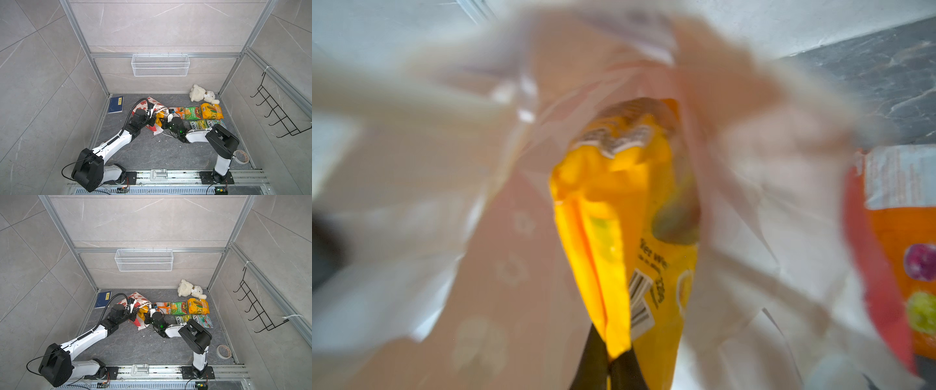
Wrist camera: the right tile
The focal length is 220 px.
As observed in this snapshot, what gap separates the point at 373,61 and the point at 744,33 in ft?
2.19

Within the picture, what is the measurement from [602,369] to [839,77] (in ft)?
1.14

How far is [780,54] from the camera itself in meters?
0.31

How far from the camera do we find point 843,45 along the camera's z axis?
0.842 ft

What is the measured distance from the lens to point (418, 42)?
466 millimetres

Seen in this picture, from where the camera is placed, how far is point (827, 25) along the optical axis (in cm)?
28.2

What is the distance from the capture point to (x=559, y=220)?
73 millimetres

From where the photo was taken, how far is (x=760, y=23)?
0.31m

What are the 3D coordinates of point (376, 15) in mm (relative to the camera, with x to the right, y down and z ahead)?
(-453, -326, 421)

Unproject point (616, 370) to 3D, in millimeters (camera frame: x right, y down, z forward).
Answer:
(2, 48, 63)

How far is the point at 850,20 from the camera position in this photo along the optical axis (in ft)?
0.89

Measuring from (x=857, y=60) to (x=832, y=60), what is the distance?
22 millimetres

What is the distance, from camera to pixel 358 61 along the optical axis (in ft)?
1.34

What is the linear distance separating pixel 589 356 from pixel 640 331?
1.7 cm

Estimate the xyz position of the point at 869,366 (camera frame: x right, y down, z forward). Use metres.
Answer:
(0.143, 0.089, 0.121)

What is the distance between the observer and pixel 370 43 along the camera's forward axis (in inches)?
16.45
